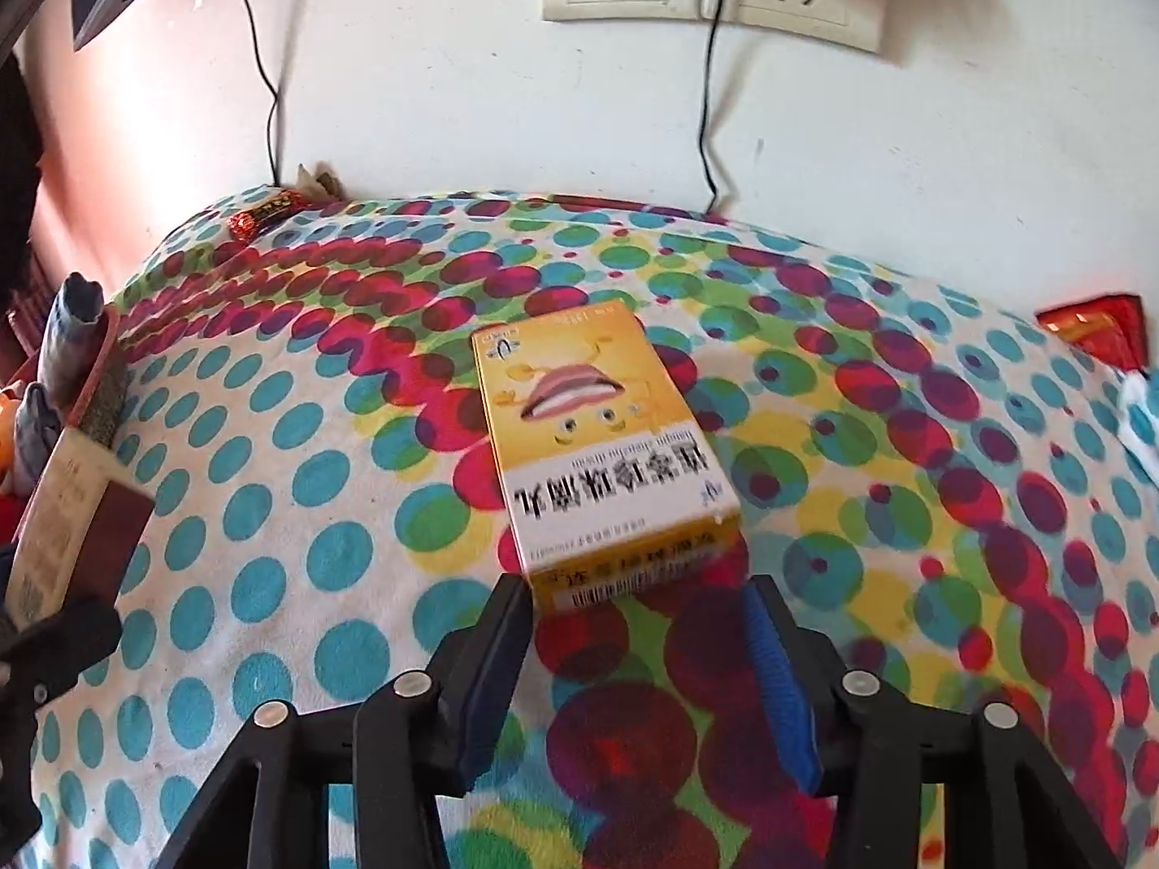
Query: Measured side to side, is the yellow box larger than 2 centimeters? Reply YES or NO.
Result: YES
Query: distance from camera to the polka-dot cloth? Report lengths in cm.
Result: 13.1 centimeters
